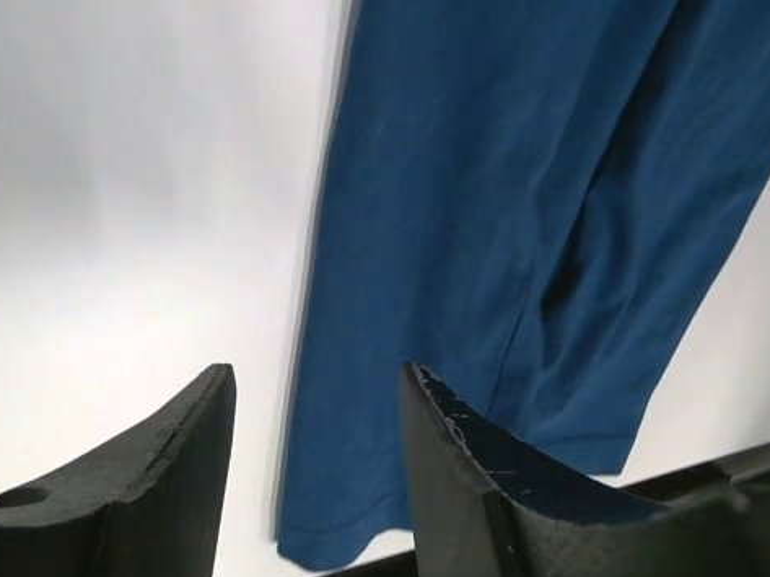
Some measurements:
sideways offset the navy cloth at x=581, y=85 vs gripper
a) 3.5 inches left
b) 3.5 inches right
b
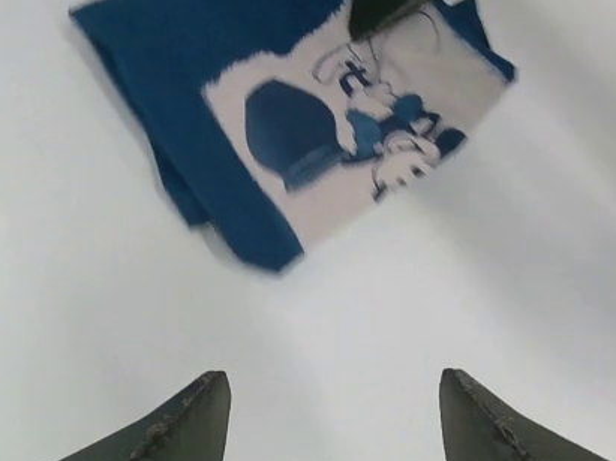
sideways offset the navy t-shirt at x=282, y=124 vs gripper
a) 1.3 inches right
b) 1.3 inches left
b
